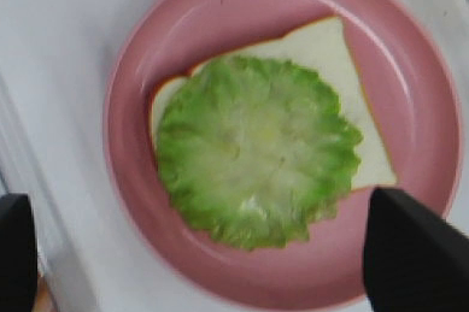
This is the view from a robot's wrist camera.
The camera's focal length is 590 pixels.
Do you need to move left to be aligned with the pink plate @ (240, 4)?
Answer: No.
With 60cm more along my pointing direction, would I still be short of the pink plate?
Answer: No.
